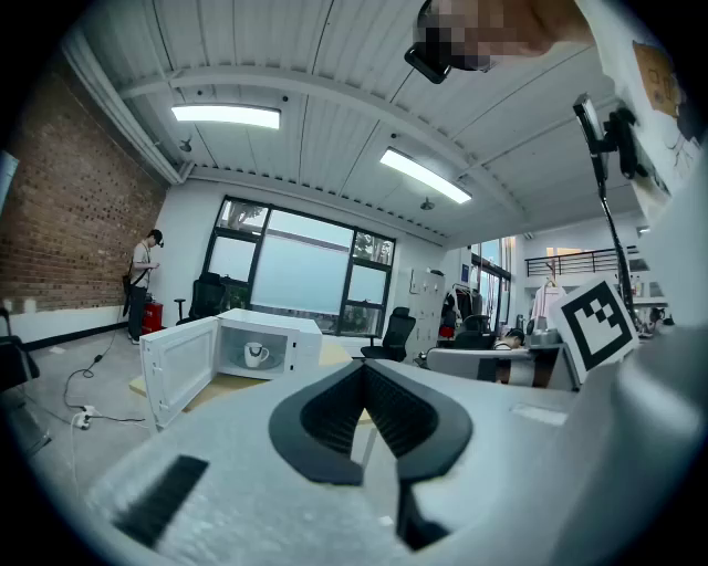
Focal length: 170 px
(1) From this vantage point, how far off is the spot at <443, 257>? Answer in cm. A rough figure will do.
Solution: 370cm.
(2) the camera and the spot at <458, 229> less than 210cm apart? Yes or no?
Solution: No.
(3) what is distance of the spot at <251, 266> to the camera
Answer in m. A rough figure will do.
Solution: 2.61m.
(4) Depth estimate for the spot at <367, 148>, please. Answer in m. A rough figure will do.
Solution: 1.69m.
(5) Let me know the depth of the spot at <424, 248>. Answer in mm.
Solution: 3518mm.
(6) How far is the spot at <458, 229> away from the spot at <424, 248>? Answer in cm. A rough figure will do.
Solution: 84cm.
